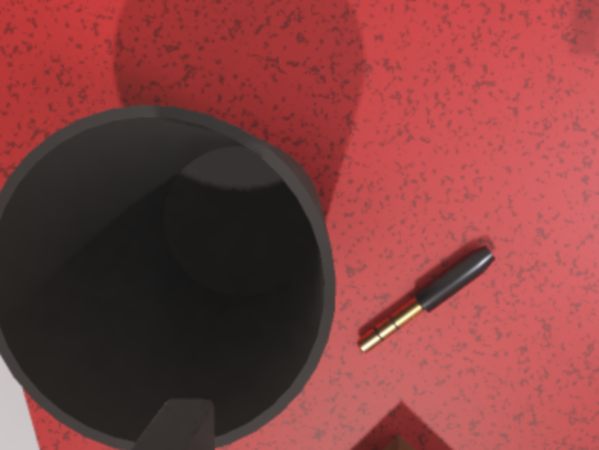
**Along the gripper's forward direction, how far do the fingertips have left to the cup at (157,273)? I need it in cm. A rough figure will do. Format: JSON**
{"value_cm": 13}

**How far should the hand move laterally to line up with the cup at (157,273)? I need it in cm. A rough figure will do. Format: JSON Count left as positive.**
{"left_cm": 10}

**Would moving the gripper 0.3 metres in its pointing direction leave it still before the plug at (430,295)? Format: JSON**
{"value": false}

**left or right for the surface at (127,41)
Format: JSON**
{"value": "left"}

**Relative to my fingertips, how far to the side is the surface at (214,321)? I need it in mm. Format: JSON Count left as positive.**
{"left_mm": 75}

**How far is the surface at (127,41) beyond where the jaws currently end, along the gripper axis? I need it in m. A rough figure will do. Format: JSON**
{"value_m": 0.15}

